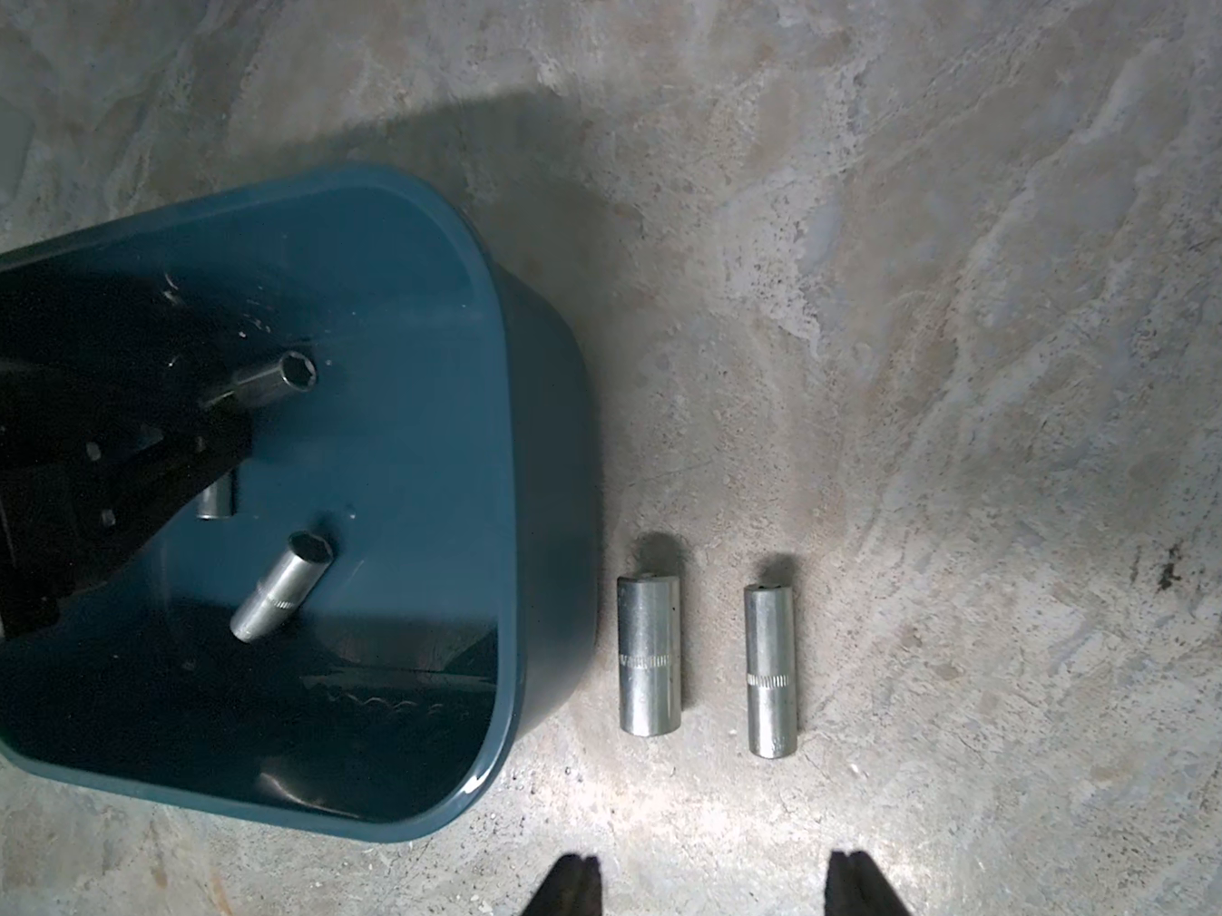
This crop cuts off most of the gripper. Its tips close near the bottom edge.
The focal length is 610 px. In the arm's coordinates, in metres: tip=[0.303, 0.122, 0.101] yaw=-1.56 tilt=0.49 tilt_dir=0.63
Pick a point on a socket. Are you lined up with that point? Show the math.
Socket: at (273, 375)
Where the gripper would land: (795, 702)
Error right in the image ~ -0.198 m
Error up in the image ~ 0.096 m
Image right, in the arm's axes = (cos(yaw), sin(yaw)) = (cos(-1.56), sin(-1.56)) = (0.011, -1.000)
Image up, in the arm's axes = (-sin(yaw), cos(yaw)) = (1.000, 0.011)
Move = error right * image right + error up * image up = -0.198 * (0.011, -1.000) + 0.096 * (1.000, 0.011) = (0.094, 0.199) m
Goal = tip + move = (0.303, 0.122) + (0.094, 0.199) = (0.397, 0.321) m
Distance to move = sqrt(0.094**2 + 0.199**2) = 0.220 m
Lined up (within 0.02 m)? 0.220 >= 0.02, so no
